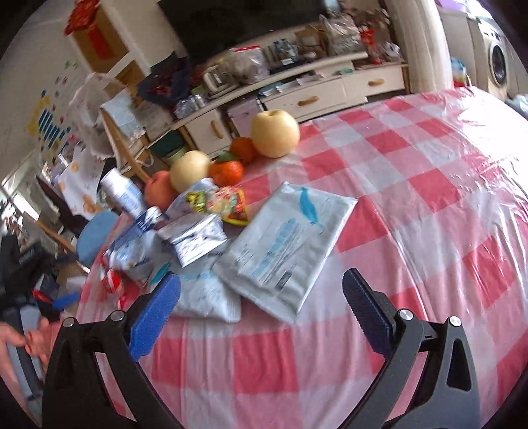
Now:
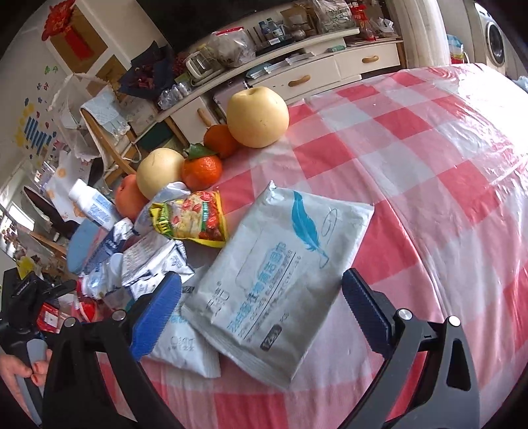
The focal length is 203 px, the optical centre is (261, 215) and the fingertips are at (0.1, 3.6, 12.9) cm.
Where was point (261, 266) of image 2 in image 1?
[277, 233]
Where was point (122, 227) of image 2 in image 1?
[153, 212]
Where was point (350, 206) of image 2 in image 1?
[341, 197]
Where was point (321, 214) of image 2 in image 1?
[320, 201]
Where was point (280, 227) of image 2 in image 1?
[291, 208]
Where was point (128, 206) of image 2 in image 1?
[158, 196]
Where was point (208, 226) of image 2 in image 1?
[236, 210]
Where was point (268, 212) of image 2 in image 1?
[283, 198]
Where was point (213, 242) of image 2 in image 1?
[239, 221]
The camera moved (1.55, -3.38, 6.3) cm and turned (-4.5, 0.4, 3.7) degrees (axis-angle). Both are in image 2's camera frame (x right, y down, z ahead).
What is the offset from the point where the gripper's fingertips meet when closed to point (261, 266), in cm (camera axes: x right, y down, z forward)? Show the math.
Match in image 1: (277, 233)
Lens distortion: small
Corrected for the turn = (277, 233) rotated by (4.5, -0.4, -3.7) degrees = (276, 216)
Disparity in y = 216 − 266 = -50 px
Pixels from centre = 216 − 215 = 1 px
Depth = (focal length × move down − pixels from centre × move ahead) ÷ disparity = (203 × (-3.38) − 1 × 6.3) ÷ (-50) = (-686.14 − 6.3) ÷ (-50) = -692.44 ÷ (-50) = 13.8 cm
Right of the camera = (x − centre x) × depth ÷ focal length = (261 − 261) × 13.8 ÷ 203 = 0.0 cm
Down from the camera = (y − centre y) × depth ÷ focal length = (266 − 215) × 13.8 ÷ 203 = 3.5 cm
From the fingertips = (right, down, depth) − fingertips = (0.0, 3.5, 13.8) − (0.1, 3.6, 12.9) = (-0.1, -0.1, 0.9) cm
Would the fingertips close on that exact spot? maybe
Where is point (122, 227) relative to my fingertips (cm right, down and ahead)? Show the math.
Match in image 1: (153, 212)
Lens distortion: too large to triangulate
Estimated depth ≈ 23.8 cm
Right of the camera ≈ -19.6 cm
Down from the camera ≈ 1.7 cm
From the fingertips = (right, down, depth) − fingertips = (-19.6, 1.7, 23.8) − (0.1, 3.6, 12.9) = (-19.7, -1.9, 10.9) cm
Would the fingertips close on that exact spot? no
